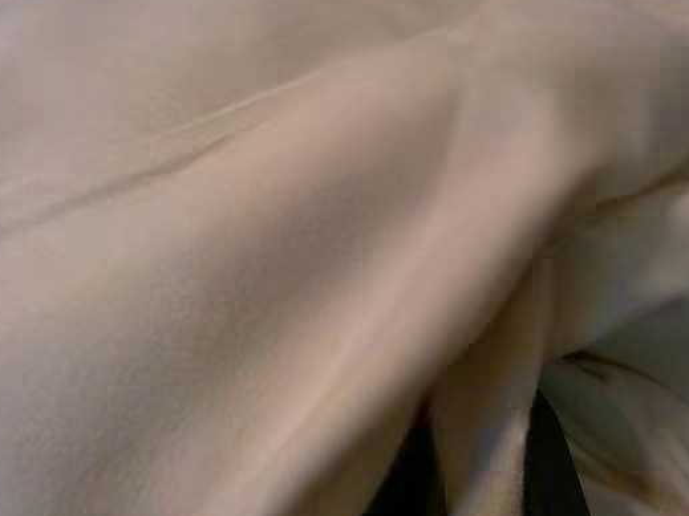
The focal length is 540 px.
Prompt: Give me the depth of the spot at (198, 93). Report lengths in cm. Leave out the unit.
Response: 7.4

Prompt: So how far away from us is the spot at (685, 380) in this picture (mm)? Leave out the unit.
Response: 91

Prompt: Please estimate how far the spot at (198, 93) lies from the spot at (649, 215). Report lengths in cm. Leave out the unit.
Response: 6.7

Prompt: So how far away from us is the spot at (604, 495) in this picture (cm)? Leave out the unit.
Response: 9.8

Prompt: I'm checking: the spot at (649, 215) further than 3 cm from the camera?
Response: Yes

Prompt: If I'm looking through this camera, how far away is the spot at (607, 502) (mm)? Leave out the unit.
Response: 98

